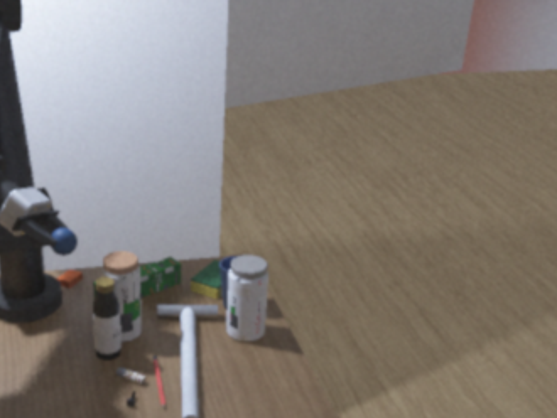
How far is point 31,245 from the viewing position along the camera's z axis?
139.2cm

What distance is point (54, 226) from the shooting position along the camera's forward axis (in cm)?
115.0

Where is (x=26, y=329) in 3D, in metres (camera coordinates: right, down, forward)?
(-0.453, 0.217, 1.405)

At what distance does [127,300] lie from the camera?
4.442 feet

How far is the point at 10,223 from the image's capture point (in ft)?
3.640

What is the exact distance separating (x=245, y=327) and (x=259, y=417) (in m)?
0.203

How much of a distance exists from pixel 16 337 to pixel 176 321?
0.291m

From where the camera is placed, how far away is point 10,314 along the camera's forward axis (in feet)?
4.623

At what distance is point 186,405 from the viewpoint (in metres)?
1.214

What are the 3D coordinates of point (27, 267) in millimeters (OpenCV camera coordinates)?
(-449, 104, 1409)

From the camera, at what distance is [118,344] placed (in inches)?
52.88

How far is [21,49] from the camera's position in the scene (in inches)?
67.57

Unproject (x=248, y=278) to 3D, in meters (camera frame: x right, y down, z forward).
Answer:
(-0.050, 0.119, 1.365)

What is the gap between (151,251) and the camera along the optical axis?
201.6 centimetres
